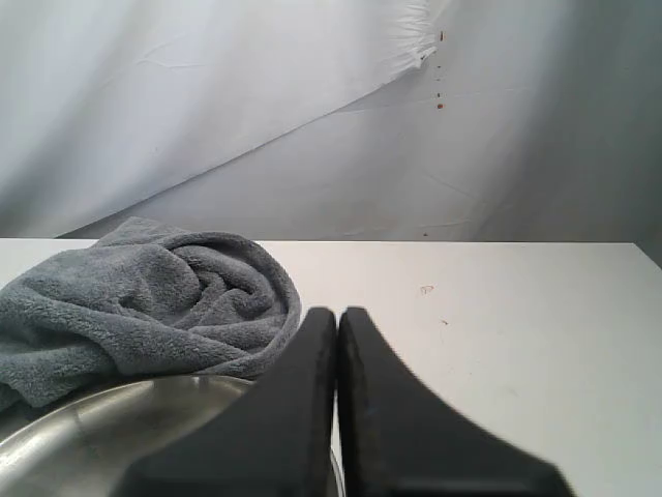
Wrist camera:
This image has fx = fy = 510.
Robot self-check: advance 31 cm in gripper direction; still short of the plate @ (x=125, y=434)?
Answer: no
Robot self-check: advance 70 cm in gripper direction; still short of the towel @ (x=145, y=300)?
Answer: no
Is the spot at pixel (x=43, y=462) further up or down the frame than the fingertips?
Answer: down
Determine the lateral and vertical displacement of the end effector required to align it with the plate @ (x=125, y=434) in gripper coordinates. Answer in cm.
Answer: 15.3 left, 20.8 down
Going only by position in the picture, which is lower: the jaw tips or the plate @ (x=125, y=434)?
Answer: the plate @ (x=125, y=434)
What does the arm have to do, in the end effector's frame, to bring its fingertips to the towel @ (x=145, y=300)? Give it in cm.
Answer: 17.3 left, 16.1 down, 33.1 forward
